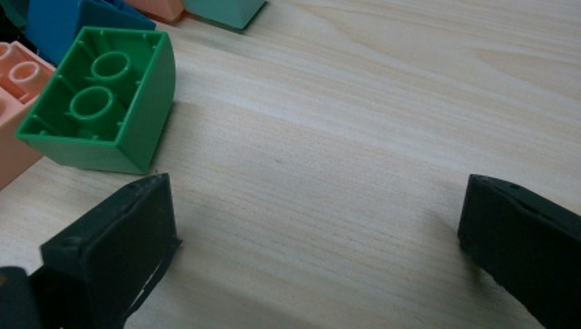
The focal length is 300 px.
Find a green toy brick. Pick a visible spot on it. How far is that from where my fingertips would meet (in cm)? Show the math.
Where the fingertips would meet: at (313, 181), depth ≈ 11.2 cm
Green toy brick: at (93, 124), depth ≈ 9.4 cm
Forward = object depth − fingertip depth = 9.4 − 11.2 = -1.8 cm
Right of the fingertips ≈ -7.1 cm
Down from the fingertips ≈ -1.9 cm
Straight-line distance = √(forward² + right² + down²) = √((-1.8)² + (-7.1)² + (-1.9)²) = 7.6 cm
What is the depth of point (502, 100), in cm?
12.3
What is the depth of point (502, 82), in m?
0.127
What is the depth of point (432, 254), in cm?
9.5
